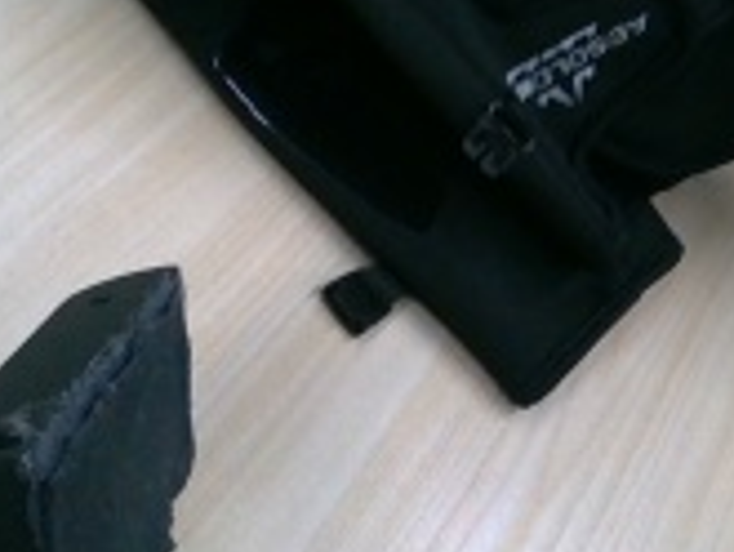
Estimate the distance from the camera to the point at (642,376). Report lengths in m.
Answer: 0.252 m
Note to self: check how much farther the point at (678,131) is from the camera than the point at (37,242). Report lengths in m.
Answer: 0.042 m
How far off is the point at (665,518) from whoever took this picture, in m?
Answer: 0.231 m
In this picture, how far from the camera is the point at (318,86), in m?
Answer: 0.237 m
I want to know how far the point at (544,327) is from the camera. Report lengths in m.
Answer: 0.225 m
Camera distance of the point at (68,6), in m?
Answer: 0.231 m
